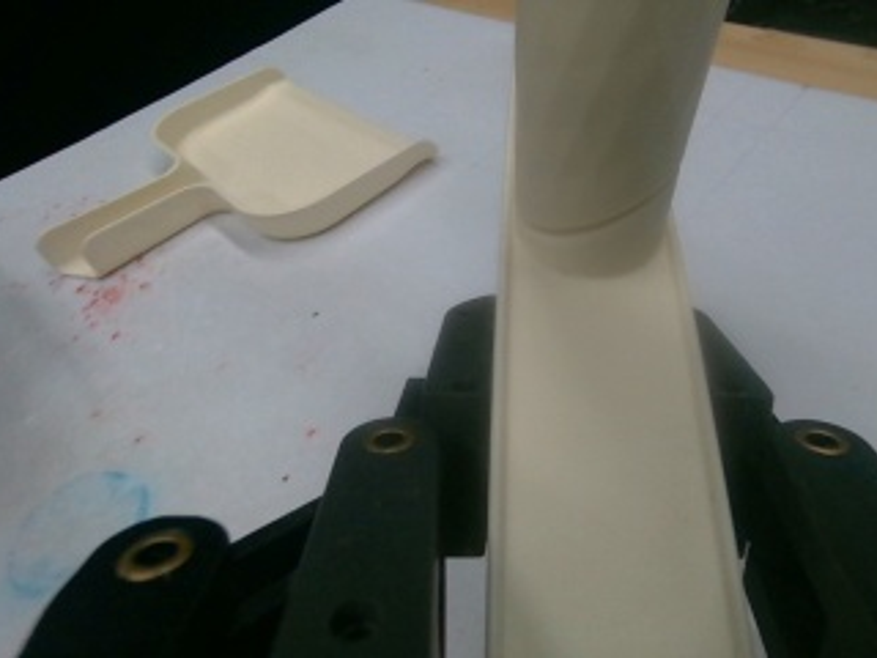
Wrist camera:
In the real world, the longest dimension of the handle at (94, 242) is about 8.5 cm.
